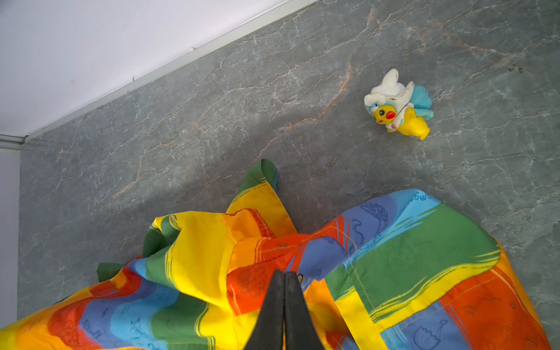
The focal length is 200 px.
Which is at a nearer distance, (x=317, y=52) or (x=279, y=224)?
(x=279, y=224)

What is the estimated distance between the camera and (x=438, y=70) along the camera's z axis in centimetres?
22.0

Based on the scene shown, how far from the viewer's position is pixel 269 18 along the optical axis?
299mm

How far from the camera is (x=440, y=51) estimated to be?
0.723ft

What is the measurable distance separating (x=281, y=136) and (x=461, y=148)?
0.676 feet

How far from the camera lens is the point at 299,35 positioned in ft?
0.921

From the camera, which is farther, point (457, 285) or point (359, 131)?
point (359, 131)

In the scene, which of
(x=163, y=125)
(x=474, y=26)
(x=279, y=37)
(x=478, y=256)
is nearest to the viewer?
(x=478, y=256)

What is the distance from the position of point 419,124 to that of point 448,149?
0.173ft

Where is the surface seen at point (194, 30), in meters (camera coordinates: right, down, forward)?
(-0.150, -0.220, 0.333)

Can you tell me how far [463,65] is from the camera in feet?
0.697

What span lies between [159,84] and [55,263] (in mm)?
467

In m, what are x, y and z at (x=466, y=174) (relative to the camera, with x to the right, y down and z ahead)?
(0.192, 0.005, 0.205)

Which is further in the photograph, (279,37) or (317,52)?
(279,37)

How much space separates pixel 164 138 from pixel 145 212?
133mm

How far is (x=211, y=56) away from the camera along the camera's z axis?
0.334 m

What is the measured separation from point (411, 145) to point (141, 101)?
46.7cm

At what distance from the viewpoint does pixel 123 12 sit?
293 mm

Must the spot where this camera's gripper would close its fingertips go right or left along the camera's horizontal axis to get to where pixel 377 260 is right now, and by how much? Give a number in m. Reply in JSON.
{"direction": "right", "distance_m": 0.091}

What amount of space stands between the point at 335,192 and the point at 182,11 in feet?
1.123

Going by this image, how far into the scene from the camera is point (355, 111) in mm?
247

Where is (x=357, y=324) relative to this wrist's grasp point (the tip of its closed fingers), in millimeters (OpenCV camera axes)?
(71, 87, 91)

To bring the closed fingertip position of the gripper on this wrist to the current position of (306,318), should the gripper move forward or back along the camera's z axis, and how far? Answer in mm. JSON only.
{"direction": "back", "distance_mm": 28}

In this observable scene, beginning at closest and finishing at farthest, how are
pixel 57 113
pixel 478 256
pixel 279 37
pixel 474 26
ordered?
pixel 478 256 → pixel 474 26 → pixel 279 37 → pixel 57 113

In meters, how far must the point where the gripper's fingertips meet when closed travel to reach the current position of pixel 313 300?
0.125

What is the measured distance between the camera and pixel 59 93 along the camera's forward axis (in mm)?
433

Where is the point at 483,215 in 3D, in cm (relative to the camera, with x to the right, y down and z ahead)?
(20.3, 4.4, 19.8)
